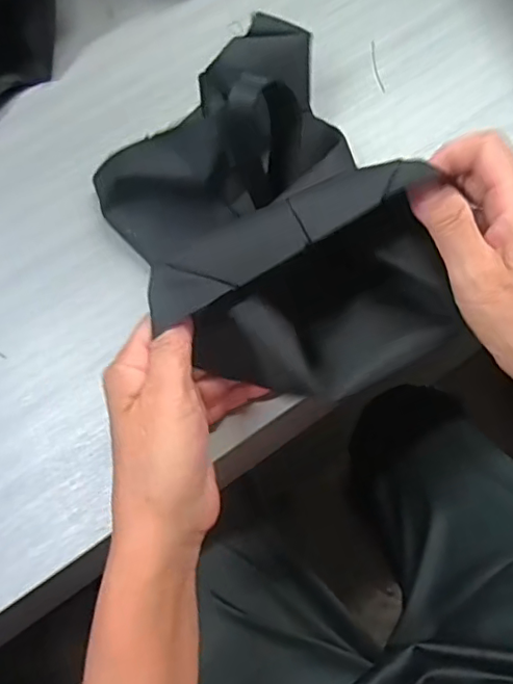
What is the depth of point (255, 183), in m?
0.291
